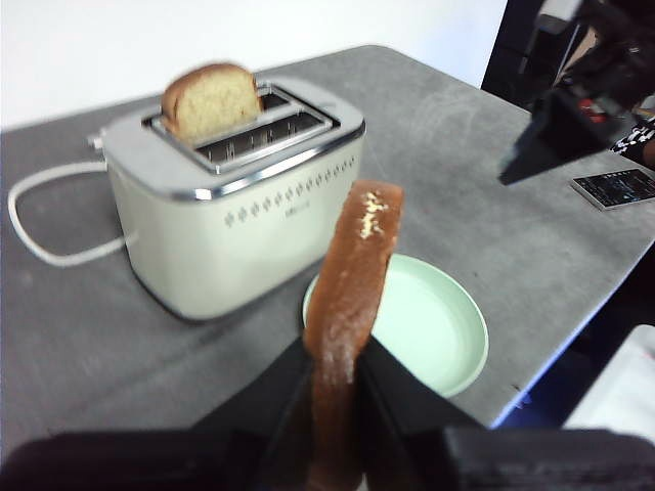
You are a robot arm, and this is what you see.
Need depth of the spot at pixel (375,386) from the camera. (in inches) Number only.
3.7

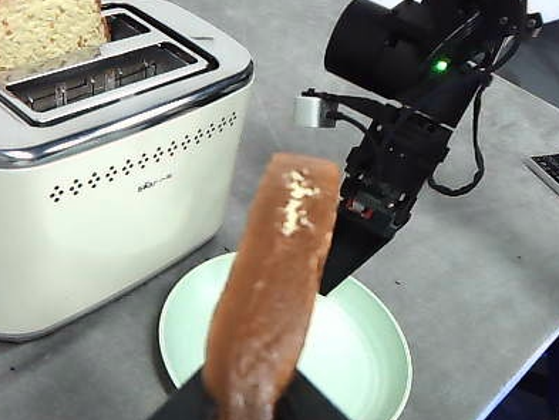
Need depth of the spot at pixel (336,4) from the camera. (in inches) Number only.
43.6

